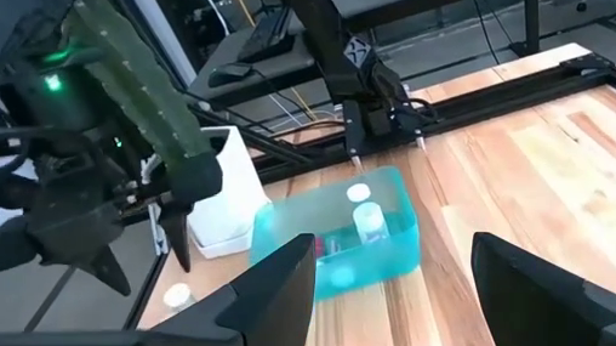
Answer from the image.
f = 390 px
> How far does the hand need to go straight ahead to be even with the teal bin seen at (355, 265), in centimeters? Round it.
26cm.
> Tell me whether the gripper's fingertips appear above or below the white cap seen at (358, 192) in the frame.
Below.
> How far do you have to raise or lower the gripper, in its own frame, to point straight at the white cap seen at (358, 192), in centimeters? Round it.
Down: 12cm.
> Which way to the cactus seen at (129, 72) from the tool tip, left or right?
Left.
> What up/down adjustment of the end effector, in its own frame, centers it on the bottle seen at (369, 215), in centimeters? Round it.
Down: 13cm.
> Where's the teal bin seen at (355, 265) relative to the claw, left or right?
Left.
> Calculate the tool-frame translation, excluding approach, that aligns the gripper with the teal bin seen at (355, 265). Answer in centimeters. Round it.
Left: 2cm; down: 17cm.
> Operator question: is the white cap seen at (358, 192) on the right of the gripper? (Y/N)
N.
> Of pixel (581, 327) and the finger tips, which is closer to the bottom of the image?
Pixel (581, 327).
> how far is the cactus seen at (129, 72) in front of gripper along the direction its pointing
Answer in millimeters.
348mm.
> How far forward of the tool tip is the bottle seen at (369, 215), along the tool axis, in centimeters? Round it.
29cm.
